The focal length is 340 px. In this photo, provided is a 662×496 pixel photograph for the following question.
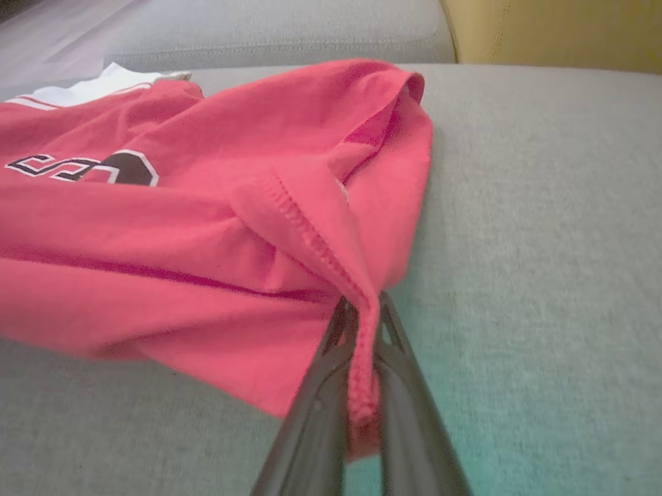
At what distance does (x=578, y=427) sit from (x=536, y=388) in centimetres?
2.0

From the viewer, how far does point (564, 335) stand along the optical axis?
13.5cm

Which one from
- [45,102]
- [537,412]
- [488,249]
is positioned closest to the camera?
[537,412]

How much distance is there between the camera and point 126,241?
141mm

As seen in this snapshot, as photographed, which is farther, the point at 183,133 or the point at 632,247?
the point at 183,133

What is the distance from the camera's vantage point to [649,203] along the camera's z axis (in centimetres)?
17.8

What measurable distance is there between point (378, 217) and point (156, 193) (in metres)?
0.097

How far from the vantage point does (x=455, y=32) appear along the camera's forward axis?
1.797 ft

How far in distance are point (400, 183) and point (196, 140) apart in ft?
0.413

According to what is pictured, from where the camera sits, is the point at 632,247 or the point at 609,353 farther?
the point at 632,247

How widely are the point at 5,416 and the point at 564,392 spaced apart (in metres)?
0.231

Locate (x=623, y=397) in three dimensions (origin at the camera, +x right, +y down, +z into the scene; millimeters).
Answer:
(115, 59, 118)

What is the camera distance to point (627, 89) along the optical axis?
0.924ft

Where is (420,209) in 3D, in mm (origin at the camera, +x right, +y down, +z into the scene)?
(47, -20, 176)

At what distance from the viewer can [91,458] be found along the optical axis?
0.129 m

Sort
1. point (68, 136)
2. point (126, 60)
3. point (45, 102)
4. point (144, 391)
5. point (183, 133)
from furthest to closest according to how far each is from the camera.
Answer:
1. point (126, 60)
2. point (45, 102)
3. point (68, 136)
4. point (183, 133)
5. point (144, 391)

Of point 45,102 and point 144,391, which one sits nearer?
point 144,391

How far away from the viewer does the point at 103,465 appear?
0.127m

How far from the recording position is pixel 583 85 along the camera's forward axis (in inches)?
11.27

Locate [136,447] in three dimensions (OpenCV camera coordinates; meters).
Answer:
(-0.075, 0.077, 0.129)

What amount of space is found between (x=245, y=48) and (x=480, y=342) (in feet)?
1.744

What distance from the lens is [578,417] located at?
4.57 inches

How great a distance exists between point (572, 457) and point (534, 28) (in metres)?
0.468
